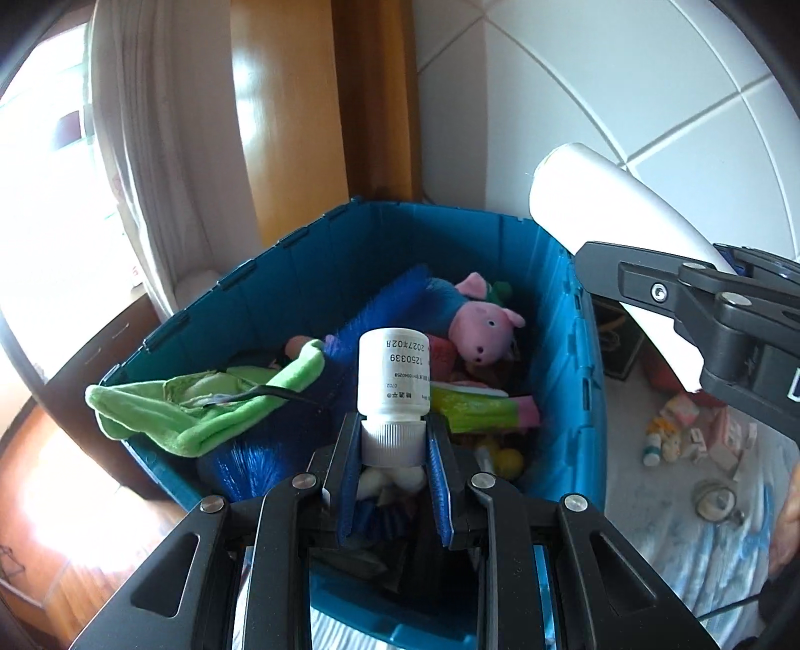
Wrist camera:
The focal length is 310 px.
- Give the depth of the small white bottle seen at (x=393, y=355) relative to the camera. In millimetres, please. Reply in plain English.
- The scene depth at the small white bottle seen at (x=393, y=355) is 110 millimetres.
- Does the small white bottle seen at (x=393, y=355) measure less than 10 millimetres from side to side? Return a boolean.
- false
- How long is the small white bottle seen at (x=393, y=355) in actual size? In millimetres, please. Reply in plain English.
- The longest measurement of the small white bottle seen at (x=393, y=355) is around 50 millimetres.
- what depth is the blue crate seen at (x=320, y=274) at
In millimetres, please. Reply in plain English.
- The z-distance from the camera to the blue crate seen at (x=320, y=274) is 469 millimetres.
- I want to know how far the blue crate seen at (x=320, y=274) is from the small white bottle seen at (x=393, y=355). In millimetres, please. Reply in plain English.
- As the crow flies, the blue crate seen at (x=320, y=274) to the small white bottle seen at (x=393, y=355) is 393 millimetres.
